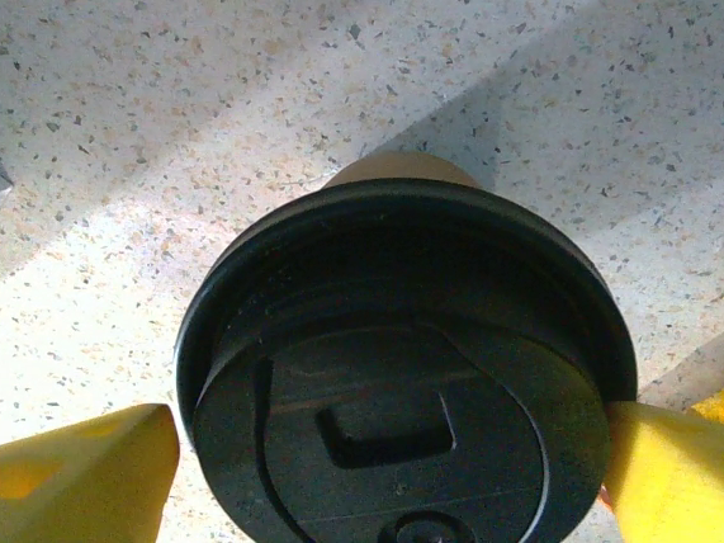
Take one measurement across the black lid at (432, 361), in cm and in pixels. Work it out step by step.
Actual size ≈ 8.3 cm
Opposite edges: (178, 361), (633, 361)
Size in the image = 633 - 178 = 455 px
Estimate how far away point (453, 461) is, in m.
0.082
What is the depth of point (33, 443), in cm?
7.4
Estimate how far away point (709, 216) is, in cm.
17.1
